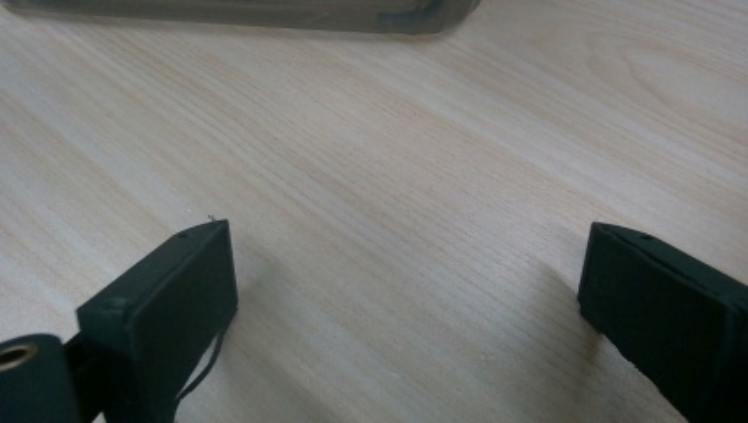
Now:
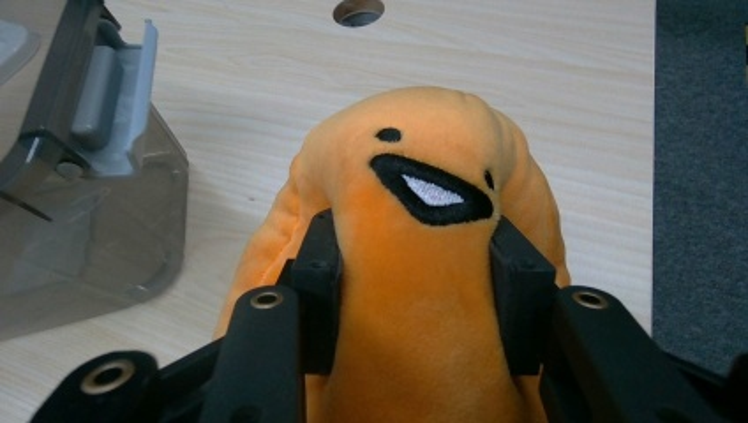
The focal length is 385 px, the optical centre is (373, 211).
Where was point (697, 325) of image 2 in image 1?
out of view
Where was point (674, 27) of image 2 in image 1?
out of view
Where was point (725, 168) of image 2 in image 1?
out of view
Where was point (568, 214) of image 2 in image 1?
out of view
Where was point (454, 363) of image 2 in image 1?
out of view
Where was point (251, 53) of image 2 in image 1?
out of view
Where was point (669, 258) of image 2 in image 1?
out of view
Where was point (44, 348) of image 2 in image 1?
[233, 55]
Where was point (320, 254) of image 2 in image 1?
on the gripper
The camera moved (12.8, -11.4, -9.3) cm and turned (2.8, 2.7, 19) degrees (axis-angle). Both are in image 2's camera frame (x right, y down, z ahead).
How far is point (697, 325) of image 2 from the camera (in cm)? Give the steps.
Same point in image 1: out of view, so can't triangulate
Depth by eye ≈ 77.6 cm
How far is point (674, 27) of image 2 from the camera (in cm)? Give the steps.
Same point in image 1: out of view, so can't triangulate
Depth by eye ≈ 118.4 cm
